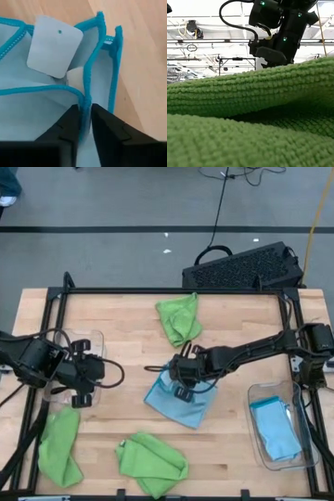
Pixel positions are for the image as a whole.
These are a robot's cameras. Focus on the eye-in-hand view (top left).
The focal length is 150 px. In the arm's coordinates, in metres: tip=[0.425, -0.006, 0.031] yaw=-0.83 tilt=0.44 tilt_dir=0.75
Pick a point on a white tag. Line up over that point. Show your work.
White tag: pixel (54, 45)
Going straight down, the gripper lands at: (83, 109)
Error right in the picture ≈ -0.023 m
Error up in the picture ≈ 0.051 m
Picture right, in the arm's axes = (cos(yaw), sin(yaw)) = (cos(-0.83), sin(-0.83)) = (0.675, -0.738)
Picture up, in the arm's axes = (-sin(yaw), cos(yaw)) = (0.738, 0.675)
Move = error right × picture right + error up × picture up = -0.023 × (0.675, -0.738) + 0.051 × (0.738, 0.675) = (0.022, 0.051) m
New position = tip + move = (0.425, -0.006) + (0.022, 0.051) = (0.447, 0.045) m
Distance to move = √(0.022² + 0.051²) = 0.056 m
Lined up before moving (within 0.02 m)? 0.056 ≥ 0.02, so no
